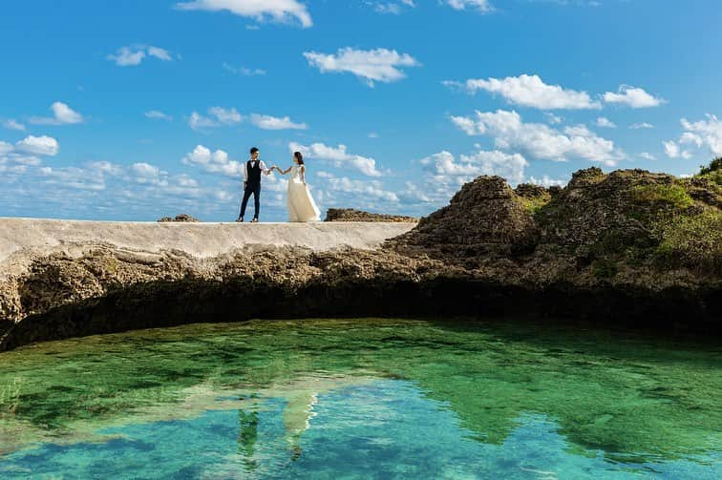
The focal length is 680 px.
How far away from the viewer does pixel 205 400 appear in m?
8.21

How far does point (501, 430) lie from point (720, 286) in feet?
23.3

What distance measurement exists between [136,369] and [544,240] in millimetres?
9223

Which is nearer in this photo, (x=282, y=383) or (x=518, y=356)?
(x=282, y=383)

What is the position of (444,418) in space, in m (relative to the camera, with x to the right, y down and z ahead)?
(0.94, 2.00, 7.66)

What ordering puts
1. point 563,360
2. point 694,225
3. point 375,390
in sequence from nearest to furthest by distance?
point 375,390 < point 563,360 < point 694,225

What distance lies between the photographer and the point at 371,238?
52.0 ft

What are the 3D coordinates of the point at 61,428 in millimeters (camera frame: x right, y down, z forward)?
(-3082, 1947, 7043)

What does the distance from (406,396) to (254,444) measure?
2.40 m

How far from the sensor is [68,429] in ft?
23.0

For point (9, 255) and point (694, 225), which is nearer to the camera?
point (9, 255)

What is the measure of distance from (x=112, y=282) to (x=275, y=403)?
495cm

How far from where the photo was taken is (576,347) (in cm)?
1158

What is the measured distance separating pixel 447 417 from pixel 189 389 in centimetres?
328

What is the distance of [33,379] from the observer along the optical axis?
29.4ft

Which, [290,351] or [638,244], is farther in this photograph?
[638,244]

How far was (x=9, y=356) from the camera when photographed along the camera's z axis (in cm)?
1027

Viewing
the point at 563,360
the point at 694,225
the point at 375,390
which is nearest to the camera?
the point at 375,390

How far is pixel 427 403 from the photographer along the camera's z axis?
823 centimetres

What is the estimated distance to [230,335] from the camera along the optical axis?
12.1 metres

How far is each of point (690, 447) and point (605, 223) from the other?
8.14 m

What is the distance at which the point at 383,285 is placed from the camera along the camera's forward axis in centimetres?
1423

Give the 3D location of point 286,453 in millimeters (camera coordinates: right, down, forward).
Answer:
(-698, 2018, 6453)
